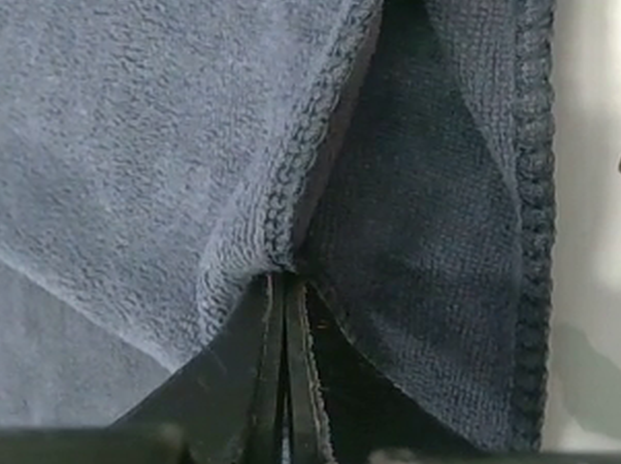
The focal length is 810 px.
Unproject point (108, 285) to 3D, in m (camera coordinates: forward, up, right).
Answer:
(0.186, -0.012, -0.046)

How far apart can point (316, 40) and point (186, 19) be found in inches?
1.25

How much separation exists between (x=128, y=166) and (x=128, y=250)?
0.75 inches

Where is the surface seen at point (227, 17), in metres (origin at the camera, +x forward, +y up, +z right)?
(0.154, 0.041, -0.016)

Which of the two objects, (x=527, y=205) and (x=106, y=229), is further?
(x=106, y=229)

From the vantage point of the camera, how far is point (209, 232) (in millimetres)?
172

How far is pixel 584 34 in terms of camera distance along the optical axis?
12.1 cm

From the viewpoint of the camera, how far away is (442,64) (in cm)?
13.3

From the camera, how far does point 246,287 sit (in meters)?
0.14

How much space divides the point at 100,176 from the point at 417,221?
80 millimetres

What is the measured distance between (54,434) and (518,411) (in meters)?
0.12

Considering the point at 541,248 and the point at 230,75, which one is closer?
the point at 541,248

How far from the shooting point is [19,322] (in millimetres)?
226

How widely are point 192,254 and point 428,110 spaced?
6.5 centimetres

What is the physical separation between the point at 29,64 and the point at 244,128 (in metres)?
0.07

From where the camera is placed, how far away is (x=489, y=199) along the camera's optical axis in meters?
0.14

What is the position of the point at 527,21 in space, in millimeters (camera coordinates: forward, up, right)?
(124, 32, 33)

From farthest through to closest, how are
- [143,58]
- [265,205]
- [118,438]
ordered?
1. [143,58]
2. [265,205]
3. [118,438]

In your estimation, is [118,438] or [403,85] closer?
[118,438]

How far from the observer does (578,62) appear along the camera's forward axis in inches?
4.83

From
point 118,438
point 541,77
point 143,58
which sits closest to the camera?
point 118,438

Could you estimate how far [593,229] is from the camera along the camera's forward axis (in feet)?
0.42

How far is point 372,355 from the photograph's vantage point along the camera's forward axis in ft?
0.51
